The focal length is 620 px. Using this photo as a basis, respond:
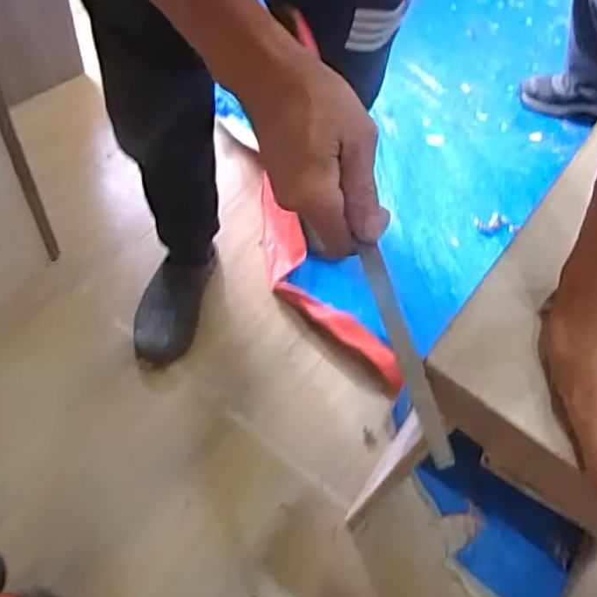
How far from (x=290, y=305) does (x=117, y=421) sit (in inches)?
13.97

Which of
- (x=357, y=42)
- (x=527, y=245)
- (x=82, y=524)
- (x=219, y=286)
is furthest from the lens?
(x=219, y=286)

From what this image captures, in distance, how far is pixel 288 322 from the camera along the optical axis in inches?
43.43

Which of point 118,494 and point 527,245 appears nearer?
point 527,245

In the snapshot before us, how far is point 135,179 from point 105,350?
0.382 metres

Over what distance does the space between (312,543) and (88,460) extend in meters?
0.344

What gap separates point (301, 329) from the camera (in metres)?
1.100

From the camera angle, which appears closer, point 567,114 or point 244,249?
point 244,249

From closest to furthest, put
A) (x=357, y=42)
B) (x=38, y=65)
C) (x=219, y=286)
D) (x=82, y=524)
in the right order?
(x=357, y=42) < (x=82, y=524) < (x=219, y=286) < (x=38, y=65)

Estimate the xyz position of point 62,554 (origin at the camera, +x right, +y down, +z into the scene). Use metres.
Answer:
(-0.316, 0.338, 0.842)

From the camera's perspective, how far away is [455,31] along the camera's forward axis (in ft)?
5.375

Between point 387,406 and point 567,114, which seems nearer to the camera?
point 387,406

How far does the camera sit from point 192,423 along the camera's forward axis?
979 mm

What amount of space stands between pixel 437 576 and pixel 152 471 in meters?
0.428

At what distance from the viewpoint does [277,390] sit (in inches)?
40.79

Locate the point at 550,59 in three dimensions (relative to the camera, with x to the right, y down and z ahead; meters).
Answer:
(0.679, -0.651, 1.662)

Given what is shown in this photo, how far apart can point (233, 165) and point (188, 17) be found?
3.105 feet

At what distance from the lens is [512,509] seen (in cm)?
96.1

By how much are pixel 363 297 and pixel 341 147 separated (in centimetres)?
77.2

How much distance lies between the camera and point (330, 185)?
0.358 m

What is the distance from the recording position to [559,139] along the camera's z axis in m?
1.424

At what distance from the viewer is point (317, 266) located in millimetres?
1165

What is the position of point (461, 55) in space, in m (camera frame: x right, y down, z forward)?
(0.425, -0.640, 1.600)
